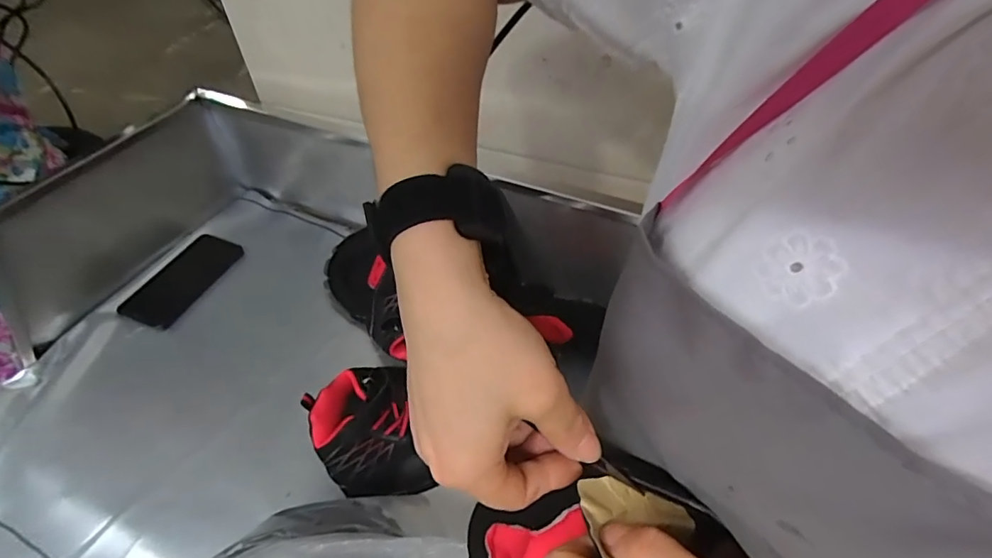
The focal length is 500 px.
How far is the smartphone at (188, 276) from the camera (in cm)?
72.3
